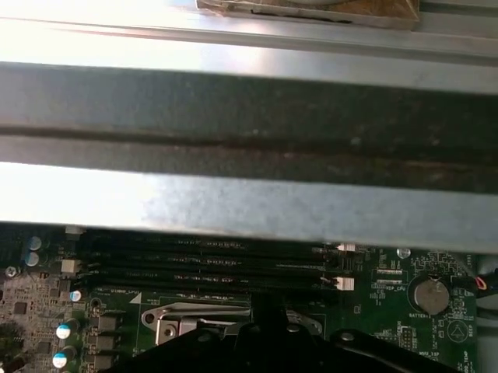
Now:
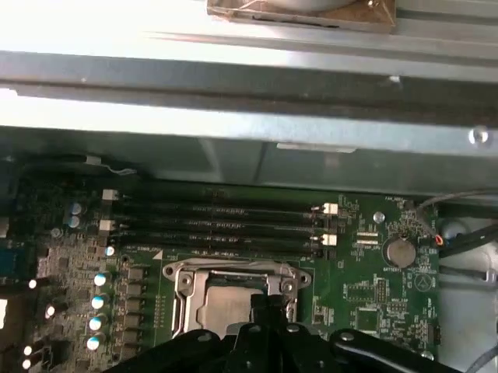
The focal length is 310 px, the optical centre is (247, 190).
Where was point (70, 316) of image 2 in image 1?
out of view
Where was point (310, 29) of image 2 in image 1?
[318, 24]
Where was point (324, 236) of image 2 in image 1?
[338, 279]
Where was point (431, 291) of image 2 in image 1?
[467, 342]
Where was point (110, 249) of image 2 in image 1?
[76, 293]
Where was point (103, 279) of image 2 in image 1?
[67, 331]
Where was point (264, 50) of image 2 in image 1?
[265, 49]
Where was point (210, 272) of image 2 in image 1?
[199, 321]
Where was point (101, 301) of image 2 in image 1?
[64, 359]
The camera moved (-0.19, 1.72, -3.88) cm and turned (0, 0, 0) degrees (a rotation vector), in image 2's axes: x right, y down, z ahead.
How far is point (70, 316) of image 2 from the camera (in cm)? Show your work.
In image 1: out of view, so can't triangulate
Estimated depth ≈ 21.0 cm
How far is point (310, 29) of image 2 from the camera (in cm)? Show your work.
In image 1: (318, 24)
Lens distortion: small
Corrected for the turn = (318, 24) rotated by (0, 0, 0) degrees = (318, 24)
Shift in x = 318 - 310 = 8 px, too small to triangulate
Estimated depth ≈ 26.4 cm
